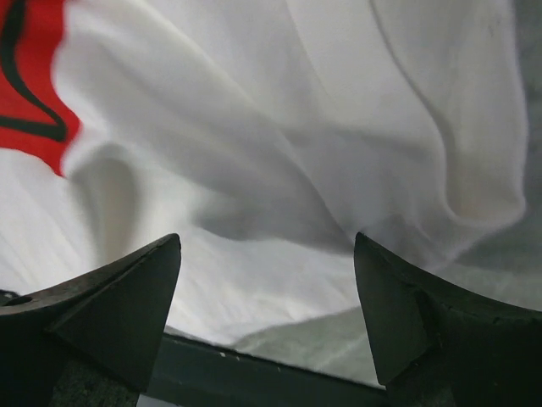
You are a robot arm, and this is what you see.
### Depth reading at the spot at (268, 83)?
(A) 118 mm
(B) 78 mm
A

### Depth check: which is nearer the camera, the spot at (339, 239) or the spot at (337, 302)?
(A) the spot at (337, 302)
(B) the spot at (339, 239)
B

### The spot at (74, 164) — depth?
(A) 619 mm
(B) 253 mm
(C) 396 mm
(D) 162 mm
D

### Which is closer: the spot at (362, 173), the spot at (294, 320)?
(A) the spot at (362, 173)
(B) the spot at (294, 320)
A

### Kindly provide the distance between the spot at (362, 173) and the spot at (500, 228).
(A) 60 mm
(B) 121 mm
A

